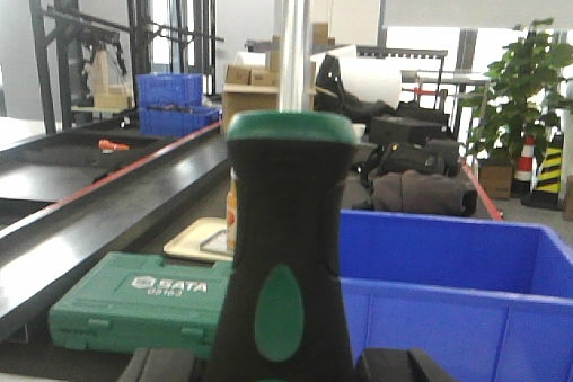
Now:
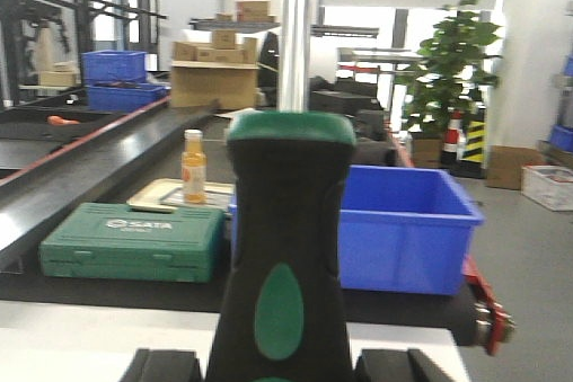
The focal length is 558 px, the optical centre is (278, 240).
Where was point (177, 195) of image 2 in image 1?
[221, 239]
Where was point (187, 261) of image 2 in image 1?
hidden
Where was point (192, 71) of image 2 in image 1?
[245, 96]
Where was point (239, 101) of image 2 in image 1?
hidden
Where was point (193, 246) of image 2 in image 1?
hidden
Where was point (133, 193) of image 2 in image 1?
[172, 236]
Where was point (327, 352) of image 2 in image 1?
on the gripper
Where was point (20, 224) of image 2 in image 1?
[39, 276]
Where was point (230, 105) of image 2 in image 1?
hidden
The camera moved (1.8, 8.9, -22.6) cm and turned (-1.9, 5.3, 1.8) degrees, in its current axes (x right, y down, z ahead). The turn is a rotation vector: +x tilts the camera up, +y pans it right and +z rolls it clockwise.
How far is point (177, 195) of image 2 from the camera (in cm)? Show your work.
Match in image 1: (221, 239)
Lens distortion: small
With the camera's turn undone = (221, 239) rotated by (1.9, -5.3, -1.8) degrees = (168, 223)
Parallax in y = 223 − 195 = 28 px
Pixels from centre = 223 − 240 = -17 px
Depth = (focal length × move down − pixels from centre × move ahead) / parallax = (558 × 8.9 − (-17) × (-22.6)) / 28 = (4966.2 − 384.2) / 28 = 4582 / 28 = 163.6 cm
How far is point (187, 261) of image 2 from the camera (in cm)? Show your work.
Match in image 1: hidden, so can't triangulate
Estimated depth ≈ 110.6 cm
